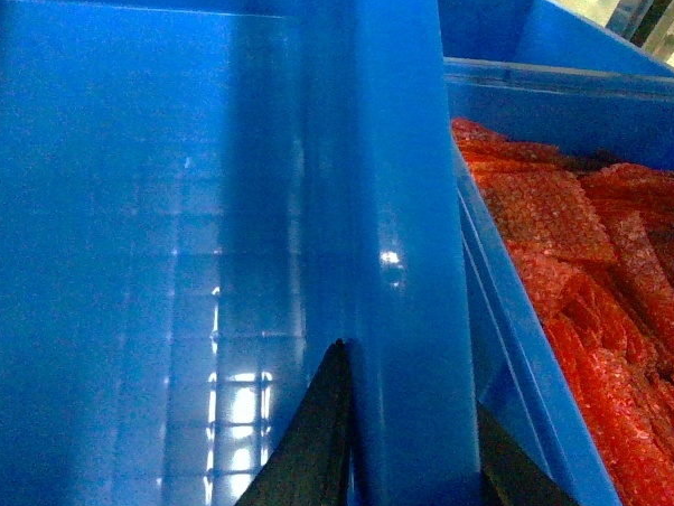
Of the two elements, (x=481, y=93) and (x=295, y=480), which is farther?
(x=481, y=93)

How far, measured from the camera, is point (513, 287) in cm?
25.7

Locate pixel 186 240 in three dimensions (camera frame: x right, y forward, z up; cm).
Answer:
(-7.7, 23.2, 0.6)

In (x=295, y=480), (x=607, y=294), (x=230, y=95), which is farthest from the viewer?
(x=607, y=294)

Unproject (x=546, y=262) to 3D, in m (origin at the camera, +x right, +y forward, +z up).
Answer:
(0.173, 0.368, -0.008)

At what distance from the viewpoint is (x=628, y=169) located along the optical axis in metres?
0.454

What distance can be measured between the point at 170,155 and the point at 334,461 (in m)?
0.217

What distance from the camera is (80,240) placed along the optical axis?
22.6 cm

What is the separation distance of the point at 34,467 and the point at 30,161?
0.485 ft

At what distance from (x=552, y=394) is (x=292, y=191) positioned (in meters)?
0.164

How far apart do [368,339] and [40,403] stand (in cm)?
19.5

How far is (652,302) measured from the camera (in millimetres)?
368

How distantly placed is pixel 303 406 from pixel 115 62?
25.4 cm

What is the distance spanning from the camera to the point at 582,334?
1.089 ft

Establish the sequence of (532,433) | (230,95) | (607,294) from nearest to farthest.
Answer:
(532,433), (230,95), (607,294)

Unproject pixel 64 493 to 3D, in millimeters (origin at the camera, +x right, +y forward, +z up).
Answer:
(-112, 186, -99)

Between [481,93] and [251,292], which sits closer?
[251,292]

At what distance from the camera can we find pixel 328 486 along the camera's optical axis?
0.062 m

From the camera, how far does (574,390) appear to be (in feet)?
0.915

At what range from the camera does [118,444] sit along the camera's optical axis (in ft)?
0.645

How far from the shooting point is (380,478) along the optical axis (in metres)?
0.066

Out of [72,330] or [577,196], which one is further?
[577,196]

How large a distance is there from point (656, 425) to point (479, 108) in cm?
35.4
